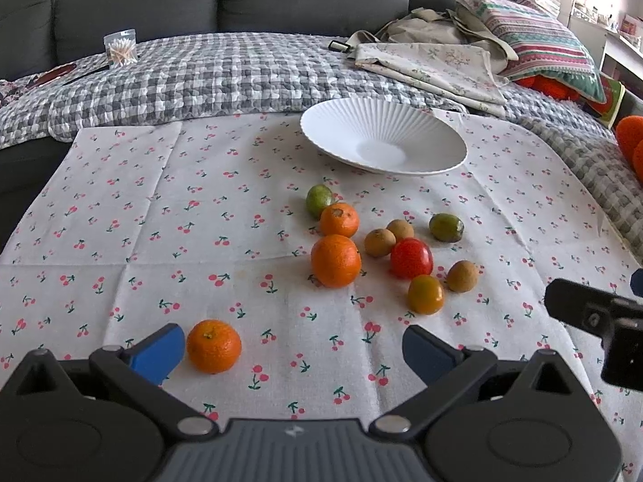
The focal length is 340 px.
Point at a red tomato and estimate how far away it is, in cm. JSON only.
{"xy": [411, 257], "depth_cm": 25.5}
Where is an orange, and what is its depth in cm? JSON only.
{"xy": [213, 347], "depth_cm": 19.9}
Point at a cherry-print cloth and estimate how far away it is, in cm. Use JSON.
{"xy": [186, 223], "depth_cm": 31.9}
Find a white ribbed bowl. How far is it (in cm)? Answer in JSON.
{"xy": [366, 133], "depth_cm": 43.9}
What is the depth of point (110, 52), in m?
0.535
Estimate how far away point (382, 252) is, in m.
0.279
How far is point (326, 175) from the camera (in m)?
0.371
